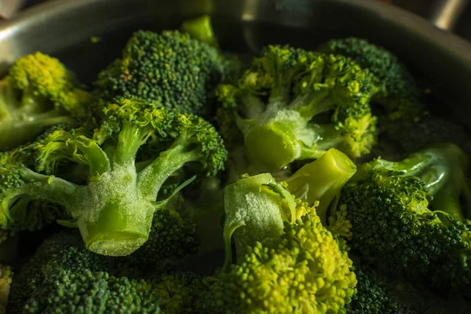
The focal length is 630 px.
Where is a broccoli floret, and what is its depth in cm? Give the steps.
Location: (300, 107)
Edges: (221, 104), (369, 108)
Span in the image = √((369 − 221)² + (108 − 104)²) = 148 px
Actual span ≈ 5.8 cm
Depth = focal length × actual span ÷ span in the image = 630 × 5.8 ÷ 148 = 24.7 cm
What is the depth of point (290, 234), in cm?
19.9
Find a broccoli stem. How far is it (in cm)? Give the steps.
Location: (322, 180)
Edges: (300, 198), (348, 157)
Span in the image = √((348 − 300)² + (198 − 157)²) = 63 px
Actual span ≈ 2.3 cm
Depth = focal length × actual span ÷ span in the image = 630 × 2.3 ÷ 63 = 23.0 cm
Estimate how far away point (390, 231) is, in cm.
21.8
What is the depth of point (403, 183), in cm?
22.3
